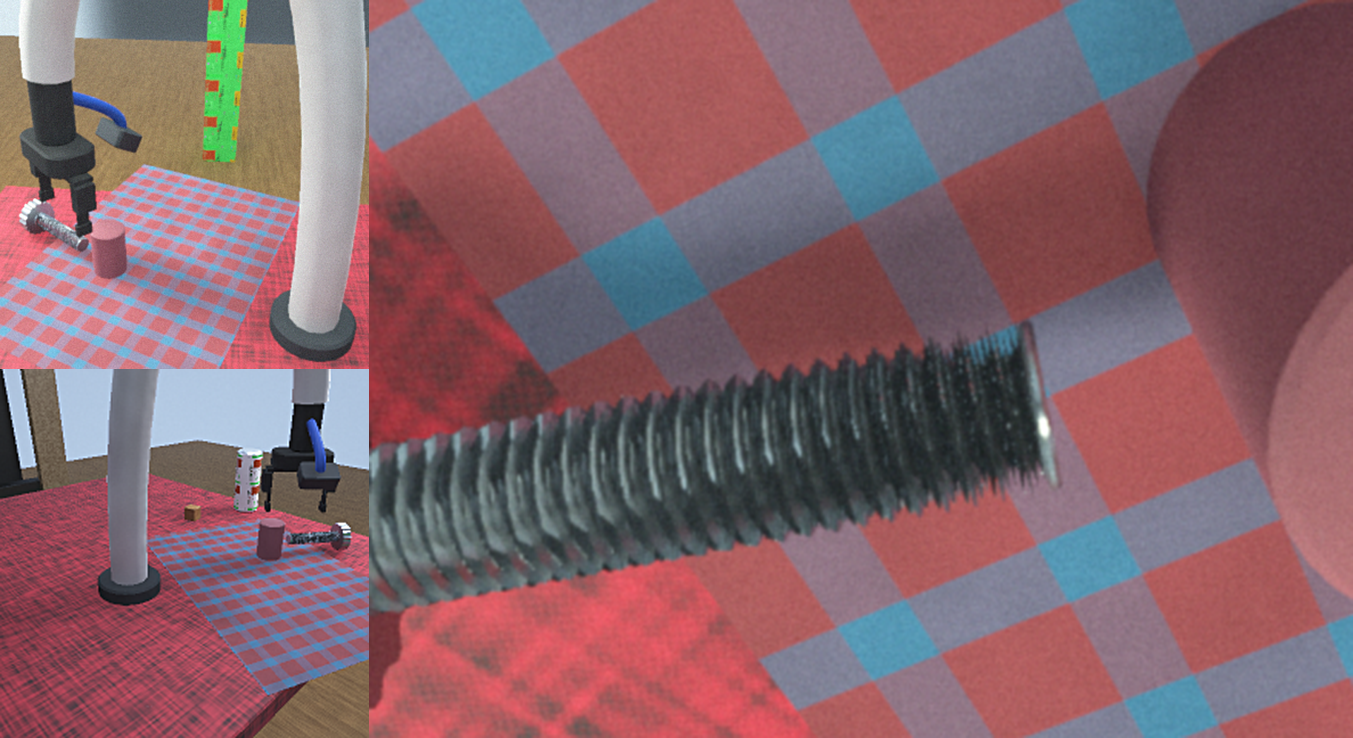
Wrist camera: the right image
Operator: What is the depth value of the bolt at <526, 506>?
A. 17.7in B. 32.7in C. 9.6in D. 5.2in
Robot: D.
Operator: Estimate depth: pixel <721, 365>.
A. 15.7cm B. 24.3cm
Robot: A.
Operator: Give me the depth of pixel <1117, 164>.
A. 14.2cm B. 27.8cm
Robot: A.
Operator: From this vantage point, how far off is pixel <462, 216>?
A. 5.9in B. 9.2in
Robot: A.
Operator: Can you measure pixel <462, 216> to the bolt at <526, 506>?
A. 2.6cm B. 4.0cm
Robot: B.
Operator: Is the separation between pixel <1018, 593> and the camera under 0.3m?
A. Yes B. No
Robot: A.
